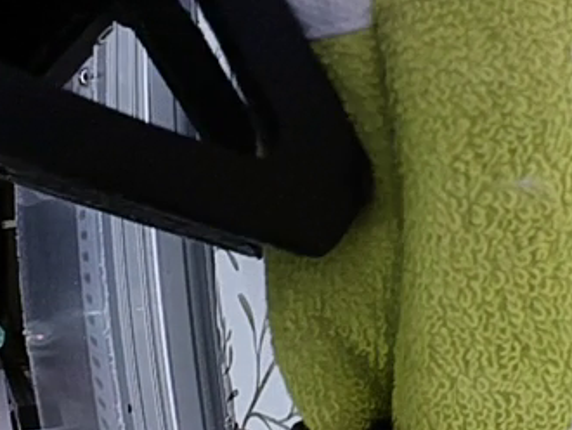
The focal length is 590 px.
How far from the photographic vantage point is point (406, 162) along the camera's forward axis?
80 millimetres

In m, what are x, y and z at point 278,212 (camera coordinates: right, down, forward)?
(-0.001, 0.000, 0.079)

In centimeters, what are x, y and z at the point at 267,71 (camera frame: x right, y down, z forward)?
(-0.3, -1.9, 7.7)

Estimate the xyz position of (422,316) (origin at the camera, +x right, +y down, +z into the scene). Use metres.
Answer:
(0.018, 0.014, 0.077)

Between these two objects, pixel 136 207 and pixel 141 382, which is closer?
pixel 136 207

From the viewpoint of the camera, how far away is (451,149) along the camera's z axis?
71 mm

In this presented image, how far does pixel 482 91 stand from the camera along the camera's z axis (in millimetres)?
66

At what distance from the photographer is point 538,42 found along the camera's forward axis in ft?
0.20

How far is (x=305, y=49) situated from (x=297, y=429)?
0.194 feet

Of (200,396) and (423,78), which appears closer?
(423,78)

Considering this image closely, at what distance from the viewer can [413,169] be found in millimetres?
77

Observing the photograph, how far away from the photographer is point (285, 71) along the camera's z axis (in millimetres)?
78

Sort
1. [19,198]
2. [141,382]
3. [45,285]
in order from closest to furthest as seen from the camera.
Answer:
[141,382], [45,285], [19,198]

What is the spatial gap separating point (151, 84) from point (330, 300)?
0.445 ft

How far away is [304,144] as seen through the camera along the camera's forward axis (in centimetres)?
7.9

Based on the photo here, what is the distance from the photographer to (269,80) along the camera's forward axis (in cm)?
7.7

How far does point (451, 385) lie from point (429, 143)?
0.03 meters

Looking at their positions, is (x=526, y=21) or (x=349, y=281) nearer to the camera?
(x=526, y=21)

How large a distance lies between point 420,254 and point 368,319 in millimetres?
18

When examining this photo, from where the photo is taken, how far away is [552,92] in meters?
0.06

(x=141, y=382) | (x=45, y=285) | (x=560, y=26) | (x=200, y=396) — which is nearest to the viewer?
(x=560, y=26)

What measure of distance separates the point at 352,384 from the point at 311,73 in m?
0.05

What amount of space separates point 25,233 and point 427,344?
569 millimetres
